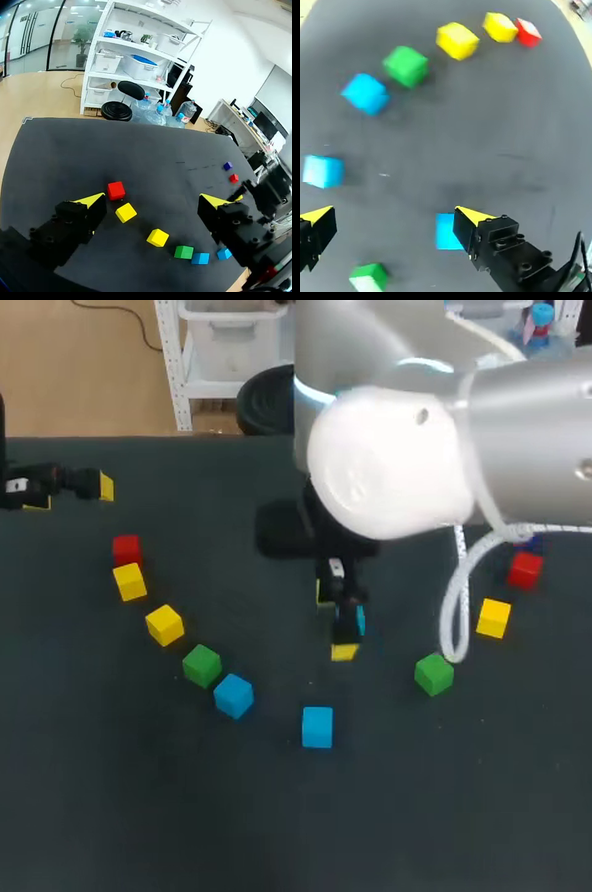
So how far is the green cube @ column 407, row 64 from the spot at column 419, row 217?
approx 160 mm

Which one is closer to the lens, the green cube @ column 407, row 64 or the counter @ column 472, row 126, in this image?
The green cube is in front.

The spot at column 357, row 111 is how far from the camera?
It's roughly 164 mm from the lens.

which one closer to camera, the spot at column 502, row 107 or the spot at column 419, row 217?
It's the spot at column 419, row 217.

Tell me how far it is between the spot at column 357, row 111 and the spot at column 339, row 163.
About 64 mm.

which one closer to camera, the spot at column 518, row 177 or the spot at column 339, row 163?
That would be the spot at column 339, row 163.

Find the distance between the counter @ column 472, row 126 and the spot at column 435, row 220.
Close to 109 mm.

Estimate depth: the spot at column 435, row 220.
About 165 mm.

